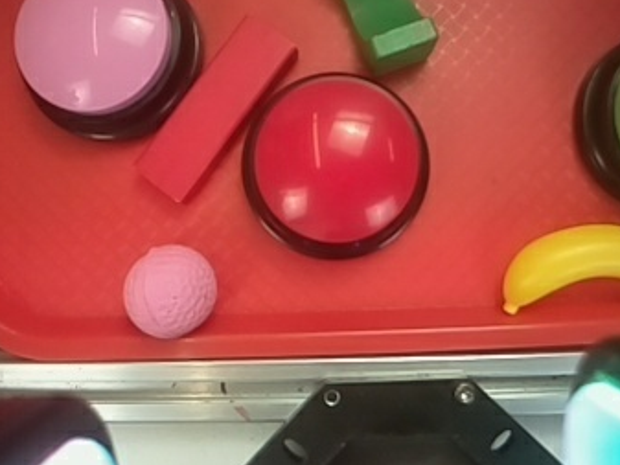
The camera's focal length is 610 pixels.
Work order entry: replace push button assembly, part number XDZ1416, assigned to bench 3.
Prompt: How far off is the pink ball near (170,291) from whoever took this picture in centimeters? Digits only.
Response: 28.7

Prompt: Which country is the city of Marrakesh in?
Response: Morocco

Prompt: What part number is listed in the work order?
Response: The part number listed is XDZ1416.

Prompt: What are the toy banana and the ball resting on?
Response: A red tray

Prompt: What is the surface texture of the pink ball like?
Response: Bumpy and wrinkled

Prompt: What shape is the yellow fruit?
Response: It is long and curved, with a narrow tip.

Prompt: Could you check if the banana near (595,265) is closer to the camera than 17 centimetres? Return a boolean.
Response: false

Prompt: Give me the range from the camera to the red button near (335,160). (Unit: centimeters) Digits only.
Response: 28.2

